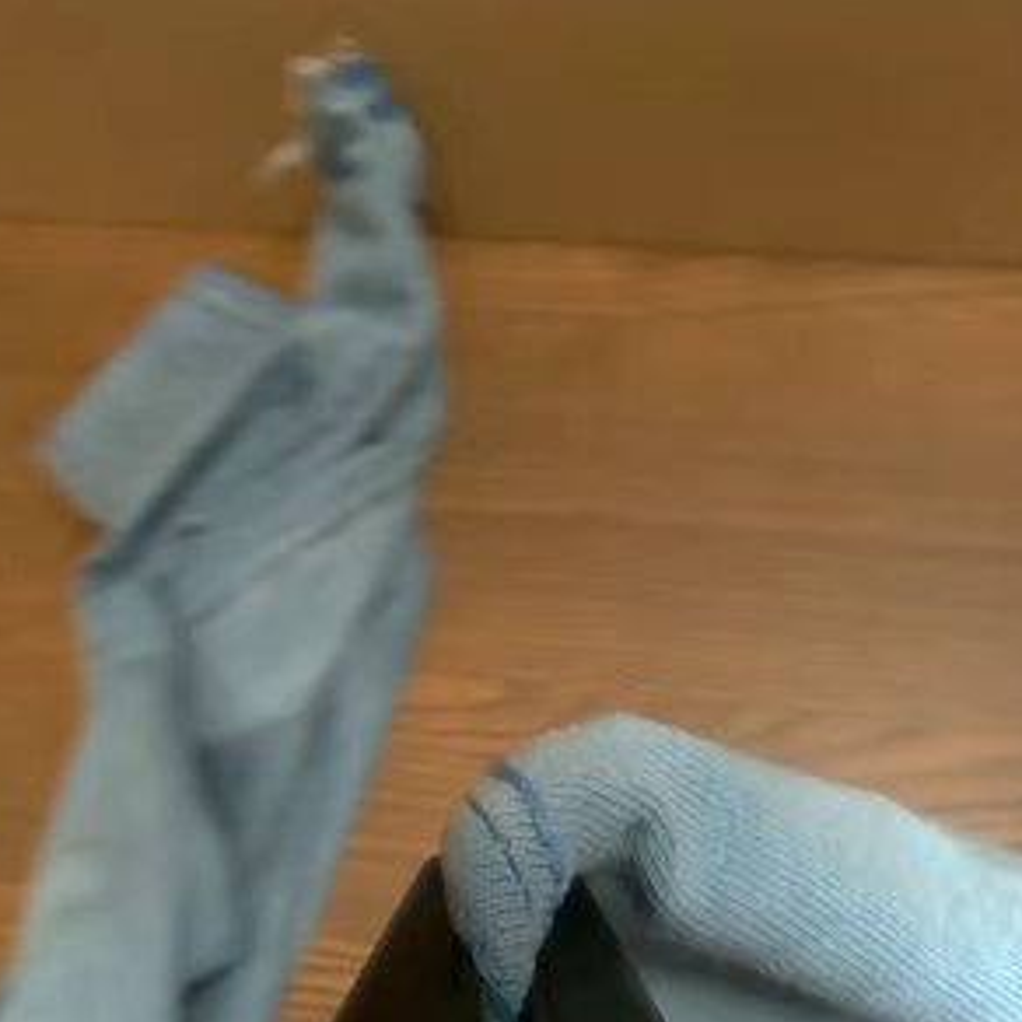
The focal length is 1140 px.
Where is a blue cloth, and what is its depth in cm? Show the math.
Location: (243, 439)
Opposite edges: (78, 587), (409, 662)
Apparent span = √((409 − 78)² + (662 − 587)²) = 339 px
True span ≈ 15.4 cm
Distance from the camera = focal length × true span / apparent span = 1140 × 15.4 / 339 = 51.8 cm
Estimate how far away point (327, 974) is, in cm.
48.0
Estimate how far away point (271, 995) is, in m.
0.466
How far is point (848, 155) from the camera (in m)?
0.544
